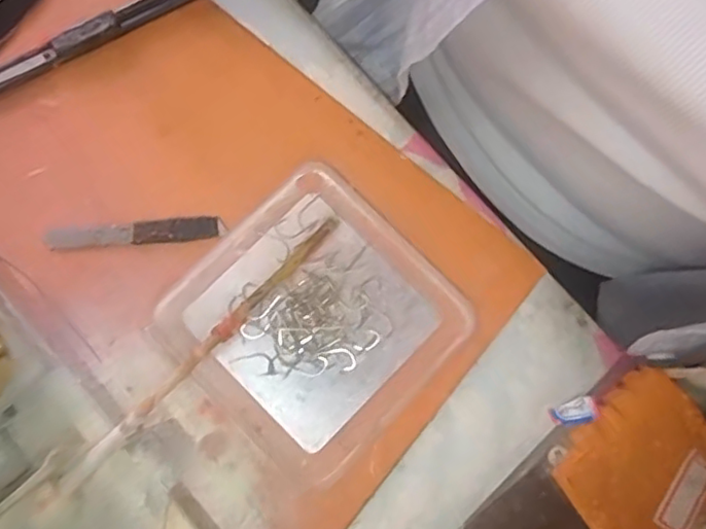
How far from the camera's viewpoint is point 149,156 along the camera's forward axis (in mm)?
289

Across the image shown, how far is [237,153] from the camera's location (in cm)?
29.3

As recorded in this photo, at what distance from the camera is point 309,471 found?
10.81 inches

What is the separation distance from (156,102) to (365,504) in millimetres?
207

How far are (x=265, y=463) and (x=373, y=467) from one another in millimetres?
47

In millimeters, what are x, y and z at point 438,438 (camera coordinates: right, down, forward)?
(38, 78, 289)

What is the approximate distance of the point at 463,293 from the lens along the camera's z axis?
11.61 inches

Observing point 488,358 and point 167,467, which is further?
point 488,358

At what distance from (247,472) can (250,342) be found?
0.056 meters

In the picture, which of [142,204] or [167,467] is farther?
[142,204]

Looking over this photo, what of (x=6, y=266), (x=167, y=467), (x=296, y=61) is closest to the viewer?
(x=167, y=467)

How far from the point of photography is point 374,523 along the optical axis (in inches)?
10.98

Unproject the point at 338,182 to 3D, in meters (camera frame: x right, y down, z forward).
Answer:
(-0.007, -0.038, 0.294)

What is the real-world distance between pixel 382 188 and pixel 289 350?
8.6 cm

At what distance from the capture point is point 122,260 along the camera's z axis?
280mm

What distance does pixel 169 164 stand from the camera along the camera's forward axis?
0.290m

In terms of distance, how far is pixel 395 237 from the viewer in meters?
0.295

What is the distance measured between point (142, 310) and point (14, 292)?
2.27 inches

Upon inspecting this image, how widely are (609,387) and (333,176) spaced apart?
0.158m

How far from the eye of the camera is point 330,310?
0.284m

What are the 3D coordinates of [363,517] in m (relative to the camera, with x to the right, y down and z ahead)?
(0.004, 0.109, 0.279)

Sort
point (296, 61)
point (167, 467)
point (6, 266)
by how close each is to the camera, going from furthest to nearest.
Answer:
point (296, 61), point (6, 266), point (167, 467)

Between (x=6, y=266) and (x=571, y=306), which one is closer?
(x=6, y=266)
